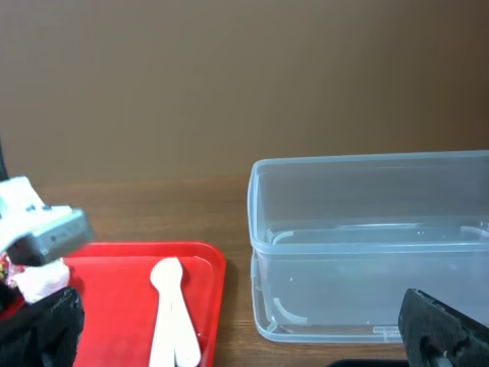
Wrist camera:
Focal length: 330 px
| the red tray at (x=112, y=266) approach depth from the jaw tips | 249 millimetres |
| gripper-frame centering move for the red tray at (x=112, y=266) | left: 159 millimetres; down: 189 millimetres |
